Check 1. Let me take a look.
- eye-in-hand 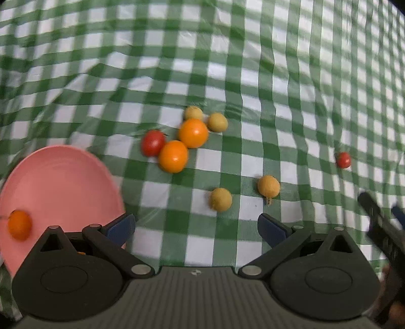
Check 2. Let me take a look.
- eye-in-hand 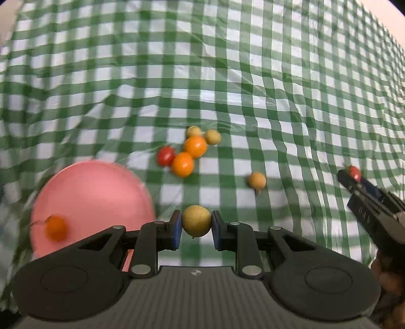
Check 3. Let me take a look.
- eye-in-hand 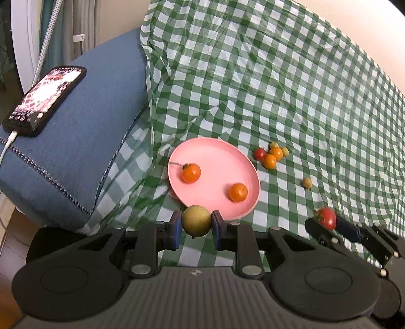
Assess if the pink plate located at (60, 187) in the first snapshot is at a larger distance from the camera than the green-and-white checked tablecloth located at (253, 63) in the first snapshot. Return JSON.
{"estimate": false}

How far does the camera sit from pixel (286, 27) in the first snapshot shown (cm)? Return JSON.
{"estimate_cm": 27.4}

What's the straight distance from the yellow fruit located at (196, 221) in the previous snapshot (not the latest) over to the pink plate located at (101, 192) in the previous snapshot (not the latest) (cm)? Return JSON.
{"estimate_cm": 19.7}

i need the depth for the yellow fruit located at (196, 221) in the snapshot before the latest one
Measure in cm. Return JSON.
{"estimate_cm": 12.7}

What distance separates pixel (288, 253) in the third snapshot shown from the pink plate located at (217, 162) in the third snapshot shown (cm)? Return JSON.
{"estimate_cm": 35.8}

